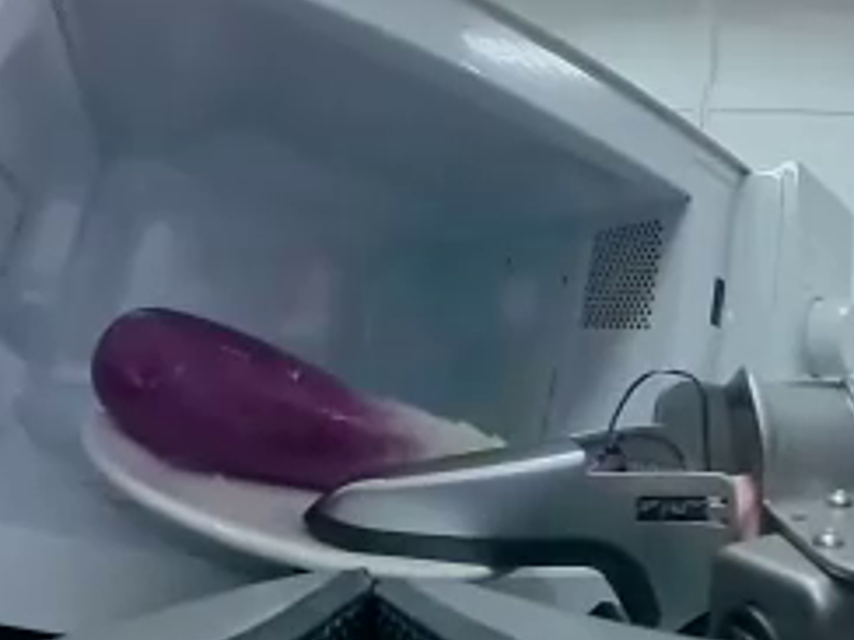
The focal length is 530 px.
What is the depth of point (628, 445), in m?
0.132
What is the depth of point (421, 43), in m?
0.169
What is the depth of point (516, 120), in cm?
19.8
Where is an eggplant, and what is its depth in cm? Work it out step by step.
Location: (215, 400)
Edges: (260, 482), (308, 365)
Apparent size = sqrt((308 - 260)^2 + (482 - 365)^2) = 126 px
Real size ≈ 3.6 cm
Distance from the camera = focal length * real size / apparent size = 530 * 3.6 / 126 = 15.1 cm
